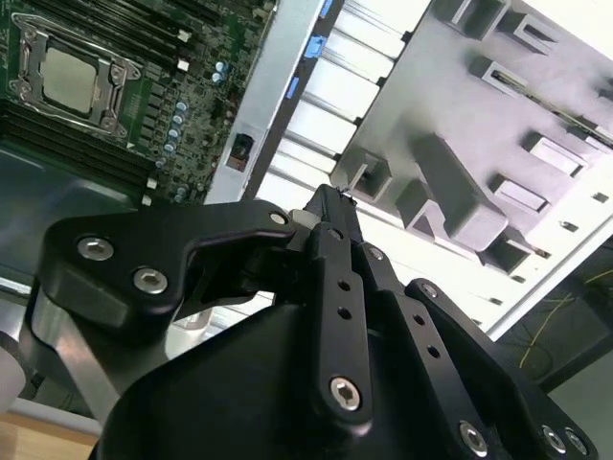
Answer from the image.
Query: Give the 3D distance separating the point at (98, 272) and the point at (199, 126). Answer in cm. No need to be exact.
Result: 29 centimetres
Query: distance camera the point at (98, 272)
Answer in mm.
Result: 68 millimetres
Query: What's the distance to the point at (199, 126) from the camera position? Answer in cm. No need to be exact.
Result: 34 centimetres
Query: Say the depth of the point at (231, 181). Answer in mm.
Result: 200 millimetres
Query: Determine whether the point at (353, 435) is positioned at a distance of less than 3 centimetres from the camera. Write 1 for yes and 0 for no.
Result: 0
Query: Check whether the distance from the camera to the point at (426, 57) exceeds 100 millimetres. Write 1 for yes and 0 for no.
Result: 1
